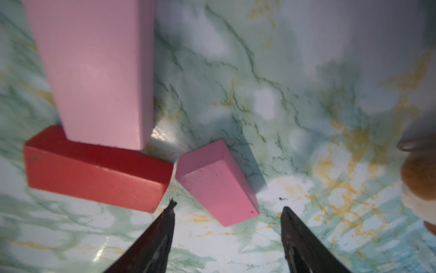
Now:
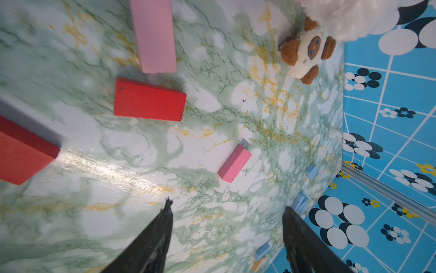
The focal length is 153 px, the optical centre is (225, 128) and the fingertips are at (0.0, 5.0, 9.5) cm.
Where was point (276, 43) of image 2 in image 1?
[398, 135]
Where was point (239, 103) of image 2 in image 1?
[271, 200]
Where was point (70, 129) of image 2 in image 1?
out of view
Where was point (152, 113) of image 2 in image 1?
[97, 196]
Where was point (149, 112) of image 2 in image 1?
[91, 194]
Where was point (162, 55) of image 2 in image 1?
[108, 123]
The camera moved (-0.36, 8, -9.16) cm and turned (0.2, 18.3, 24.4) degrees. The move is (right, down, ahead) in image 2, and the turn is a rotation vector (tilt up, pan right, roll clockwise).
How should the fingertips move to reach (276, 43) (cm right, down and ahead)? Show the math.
In image 1: (398, 135)
Lens distortion: small, but non-square pixels can throw off triangulation
Depth ≈ 22.6 cm
Right of the camera ≈ 7.5 cm
Down from the camera ≈ -11.8 cm
Offset = (right, down, depth) - fingertips = (7.5, -11.8, 22.6) - (0.0, 5.0, 9.5) = (7.5, -16.8, 13.1) cm
Would closing now pinch that exact spot? no
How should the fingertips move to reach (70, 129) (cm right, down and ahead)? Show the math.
In image 1: out of view, so can't triangulate
Depth ≈ 13.1 cm
Right of the camera = (x - centre x) · depth / focal length = (70 - 225) · 13.1 / 153 = -13.3 cm
Down from the camera = (y - centre y) · depth / focal length = (129 - 128) · 13.1 / 153 = 0.1 cm
Offset = (right, down, depth) - fingertips = (-13.3, 0.1, 13.1) - (0.0, 5.0, 9.5) = (-13.3, -4.9, 3.6) cm
Would closing now pinch that exact spot? no
